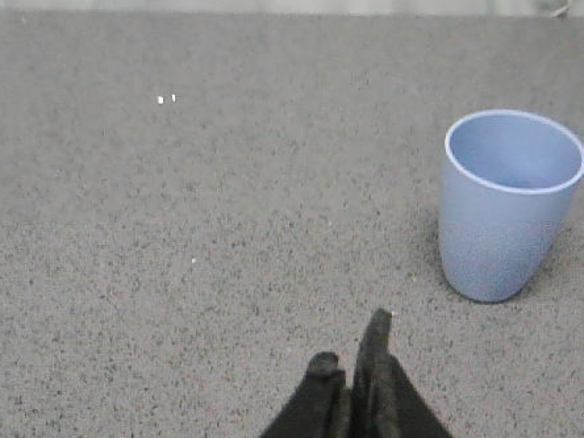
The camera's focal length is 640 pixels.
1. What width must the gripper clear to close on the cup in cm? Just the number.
7.3
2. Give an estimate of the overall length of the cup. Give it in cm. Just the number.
11.8
